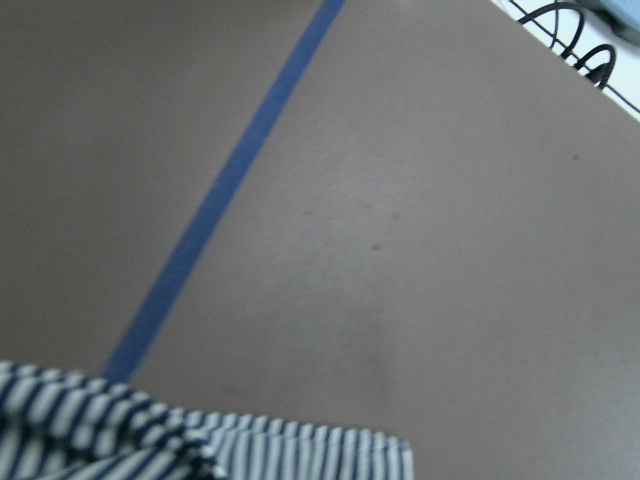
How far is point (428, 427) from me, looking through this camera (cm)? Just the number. 20.2
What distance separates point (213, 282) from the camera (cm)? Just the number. 18.0
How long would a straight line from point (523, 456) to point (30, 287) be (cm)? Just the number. 22.1
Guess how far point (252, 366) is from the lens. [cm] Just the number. 17.6
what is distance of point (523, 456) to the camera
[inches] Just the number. 8.6
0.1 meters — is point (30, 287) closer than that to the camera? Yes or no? No.
